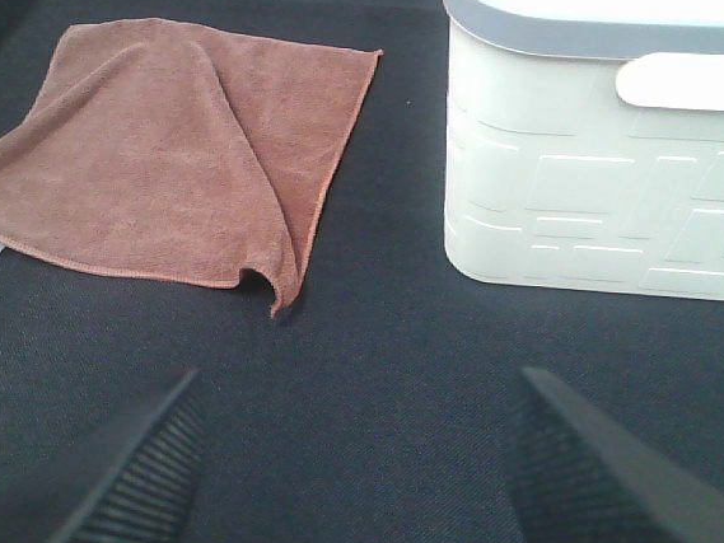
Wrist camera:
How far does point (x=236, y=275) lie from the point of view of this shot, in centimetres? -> ~44.2 centimetres
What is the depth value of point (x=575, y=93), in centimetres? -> ~29.0 centimetres
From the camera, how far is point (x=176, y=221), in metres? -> ~0.477 metres
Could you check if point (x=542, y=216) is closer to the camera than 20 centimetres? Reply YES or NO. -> NO
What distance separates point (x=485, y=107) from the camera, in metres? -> ~0.308 metres
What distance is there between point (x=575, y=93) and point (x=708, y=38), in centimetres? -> ~5.5 centimetres
